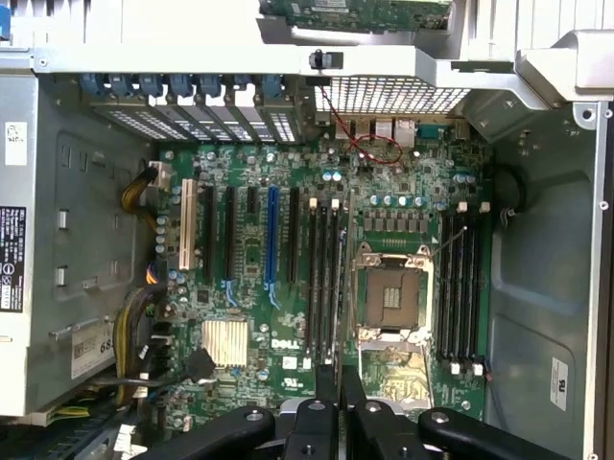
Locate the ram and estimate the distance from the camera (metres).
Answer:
[339,287], 0.362 metres

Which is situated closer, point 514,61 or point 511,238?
point 514,61

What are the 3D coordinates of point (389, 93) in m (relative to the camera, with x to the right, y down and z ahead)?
(0.060, -0.103, 0.274)

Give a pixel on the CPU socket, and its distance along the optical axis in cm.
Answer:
(394, 297), 36.0 cm

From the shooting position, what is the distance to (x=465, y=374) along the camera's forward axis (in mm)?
356

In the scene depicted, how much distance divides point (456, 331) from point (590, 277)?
162mm

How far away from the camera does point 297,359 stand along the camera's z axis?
367 mm

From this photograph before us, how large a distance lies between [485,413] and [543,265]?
16.9cm

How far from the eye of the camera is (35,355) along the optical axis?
9.18 inches

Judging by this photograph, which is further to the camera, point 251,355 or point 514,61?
point 251,355

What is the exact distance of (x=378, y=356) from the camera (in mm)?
363

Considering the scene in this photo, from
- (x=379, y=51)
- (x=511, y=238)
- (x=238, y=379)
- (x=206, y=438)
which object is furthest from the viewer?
(x=238, y=379)

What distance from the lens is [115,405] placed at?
0.999 ft

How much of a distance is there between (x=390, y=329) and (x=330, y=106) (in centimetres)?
21.1

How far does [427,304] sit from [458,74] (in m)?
0.213

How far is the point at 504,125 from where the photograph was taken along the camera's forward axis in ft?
0.875

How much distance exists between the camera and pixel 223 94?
0.258 m

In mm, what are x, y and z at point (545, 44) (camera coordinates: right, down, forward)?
(238, -190, 372)

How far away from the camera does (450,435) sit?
86 millimetres
